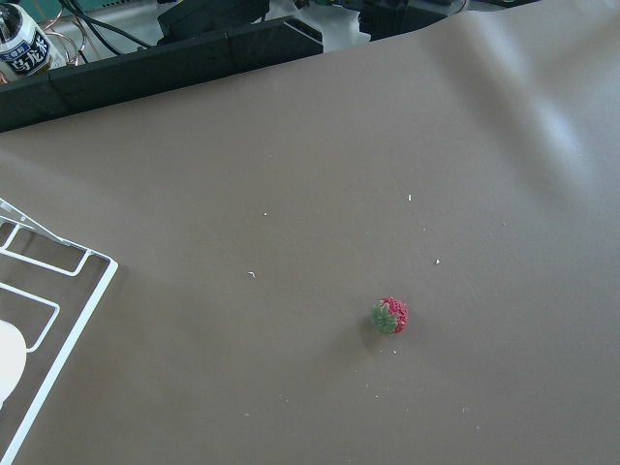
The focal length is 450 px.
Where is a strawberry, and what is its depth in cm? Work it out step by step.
Position in the image: (390, 312)
Edge pixels: (371, 315), (407, 315)
Size in pixels = 407 - 371 = 36 px
Actual size ≈ 3.1 cm
Distance from the camera = focal length × actual size / size in pixels = 450 × 3.1 / 36 = 38.8 cm
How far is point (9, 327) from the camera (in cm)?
32.2
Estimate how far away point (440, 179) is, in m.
0.466
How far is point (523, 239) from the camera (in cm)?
44.3
